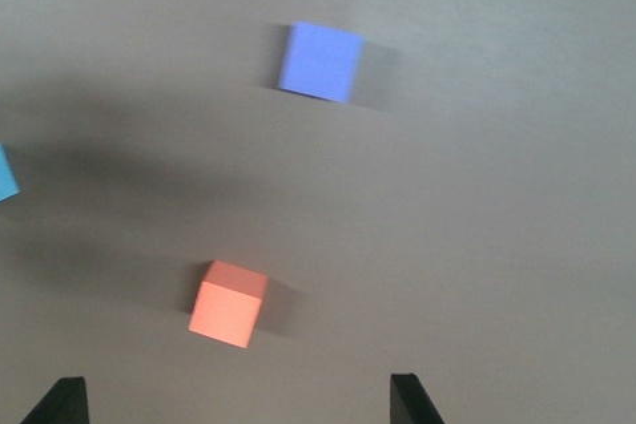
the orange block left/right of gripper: Left
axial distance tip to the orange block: 34.9 cm
